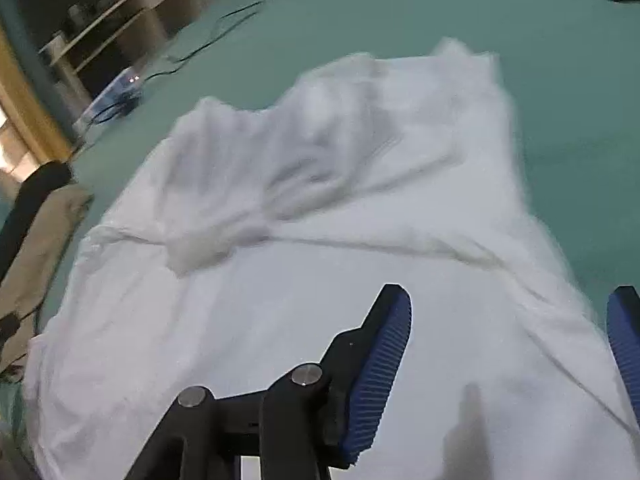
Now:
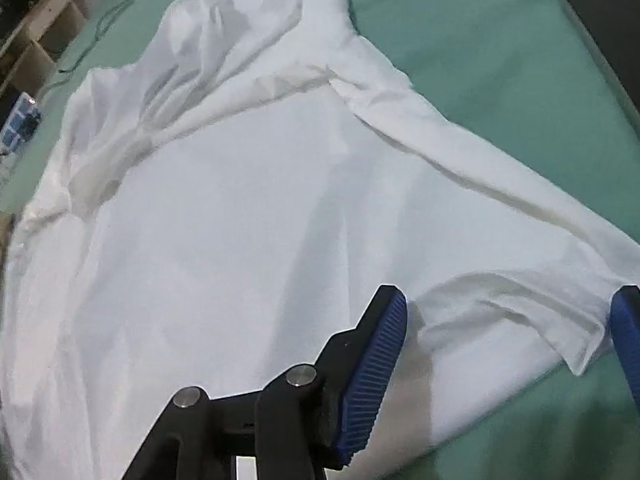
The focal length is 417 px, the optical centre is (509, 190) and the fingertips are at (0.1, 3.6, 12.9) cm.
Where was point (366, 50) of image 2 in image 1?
[542, 246]
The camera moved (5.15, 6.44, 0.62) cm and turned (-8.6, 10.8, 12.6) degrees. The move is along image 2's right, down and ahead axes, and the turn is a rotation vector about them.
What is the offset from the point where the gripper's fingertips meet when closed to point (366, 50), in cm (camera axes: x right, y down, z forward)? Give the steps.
Same point in image 1: (542, 246)
Lens distortion: too large to triangulate
Estimated depth ≈ 18.8 cm
Right of the camera ≈ -7.1 cm
Down from the camera ≈ -6.9 cm
From the fingertips = (right, down, depth) - fingertips = (-7.1, -6.9, 18.8) - (0.1, 3.6, 12.9) = (-7.2, -10.5, 5.9) cm
Between the fingers? no
